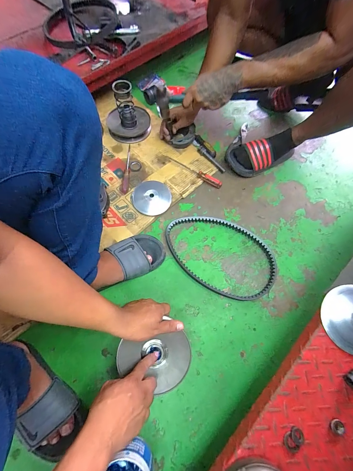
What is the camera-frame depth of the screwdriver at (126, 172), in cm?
71.1
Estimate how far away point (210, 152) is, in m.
0.752
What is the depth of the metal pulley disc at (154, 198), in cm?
68.0
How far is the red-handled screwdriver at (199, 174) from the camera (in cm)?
72.7
